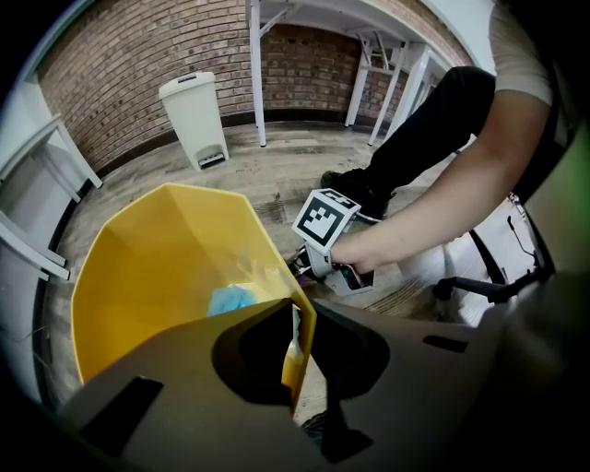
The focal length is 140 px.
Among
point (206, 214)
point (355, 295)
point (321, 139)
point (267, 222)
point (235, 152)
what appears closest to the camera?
point (206, 214)

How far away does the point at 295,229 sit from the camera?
7.94 inches

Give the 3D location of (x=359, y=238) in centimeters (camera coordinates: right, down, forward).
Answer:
(9.0, 0.9, 18.7)

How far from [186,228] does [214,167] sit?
1.964 feet

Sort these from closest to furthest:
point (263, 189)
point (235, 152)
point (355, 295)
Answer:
point (355, 295) → point (263, 189) → point (235, 152)

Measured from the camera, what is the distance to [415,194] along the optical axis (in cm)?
57.0

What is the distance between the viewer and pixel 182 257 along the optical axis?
0.145 meters

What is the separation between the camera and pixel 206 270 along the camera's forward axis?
17.4 cm

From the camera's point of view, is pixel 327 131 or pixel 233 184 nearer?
pixel 233 184

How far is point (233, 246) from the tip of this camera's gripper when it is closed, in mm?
112

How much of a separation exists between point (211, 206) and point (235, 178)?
48.2cm

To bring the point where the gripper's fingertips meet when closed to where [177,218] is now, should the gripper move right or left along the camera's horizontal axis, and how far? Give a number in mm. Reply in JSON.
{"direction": "left", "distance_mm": 141}

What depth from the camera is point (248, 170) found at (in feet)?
1.869

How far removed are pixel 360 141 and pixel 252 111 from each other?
82.6 cm

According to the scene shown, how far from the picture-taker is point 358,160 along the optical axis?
2.212 ft

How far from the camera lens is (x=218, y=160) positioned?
0.606m

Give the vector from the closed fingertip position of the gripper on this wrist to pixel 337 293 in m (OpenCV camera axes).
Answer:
(0.061, 0.047, 0.100)

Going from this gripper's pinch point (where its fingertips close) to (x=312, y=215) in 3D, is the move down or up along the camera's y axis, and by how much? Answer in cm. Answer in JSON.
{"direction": "up", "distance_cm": 7.7}

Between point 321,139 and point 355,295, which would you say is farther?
point 321,139

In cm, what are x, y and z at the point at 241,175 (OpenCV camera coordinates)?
(-23.3, -24.3, 54.8)

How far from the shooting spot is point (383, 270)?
1.201 ft

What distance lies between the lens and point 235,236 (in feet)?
0.520

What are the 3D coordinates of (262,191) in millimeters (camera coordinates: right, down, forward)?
(-126, -155, 505)

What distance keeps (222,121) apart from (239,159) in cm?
57.2

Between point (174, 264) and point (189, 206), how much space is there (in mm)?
78

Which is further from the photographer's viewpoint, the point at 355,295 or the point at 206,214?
the point at 355,295

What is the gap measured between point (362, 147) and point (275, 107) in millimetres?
715
